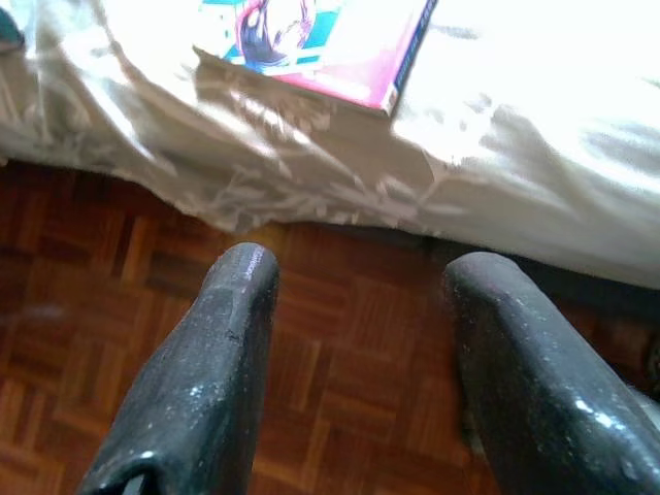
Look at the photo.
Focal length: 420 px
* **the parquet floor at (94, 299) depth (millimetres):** 844
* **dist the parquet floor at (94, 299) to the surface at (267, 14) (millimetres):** 768
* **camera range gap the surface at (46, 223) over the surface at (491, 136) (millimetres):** 622
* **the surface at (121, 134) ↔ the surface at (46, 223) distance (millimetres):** 704
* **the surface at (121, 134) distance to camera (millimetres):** 317
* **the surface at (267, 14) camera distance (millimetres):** 274
